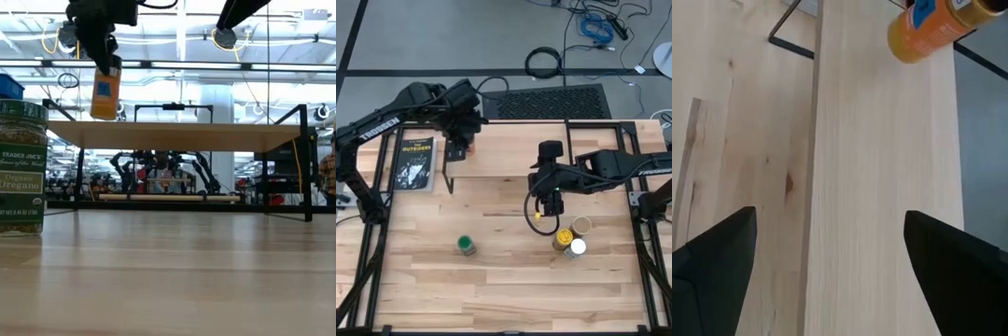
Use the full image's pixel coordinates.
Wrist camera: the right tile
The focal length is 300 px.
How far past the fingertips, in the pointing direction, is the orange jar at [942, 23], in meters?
0.174
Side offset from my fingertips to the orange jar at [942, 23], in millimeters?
102 to the right
